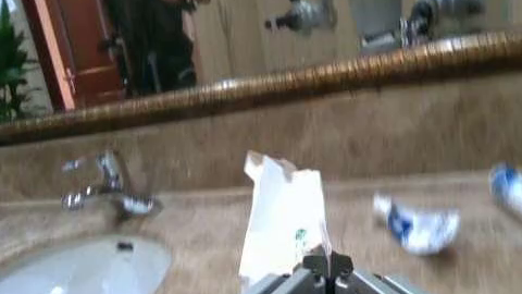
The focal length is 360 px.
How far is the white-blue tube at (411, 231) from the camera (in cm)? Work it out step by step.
Actual size ≈ 5.5 cm
Opposite edges: (407, 250), (416, 211)
Apparent size = √((416 − 407)² + (250 − 211)²) = 40 px
Distance from the camera = focal length × actual size ÷ apparent size = 360 × 5.5 ÷ 40 = 49.5 cm
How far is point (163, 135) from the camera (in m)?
0.806
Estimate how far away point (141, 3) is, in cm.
161.7
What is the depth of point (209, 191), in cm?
79.5
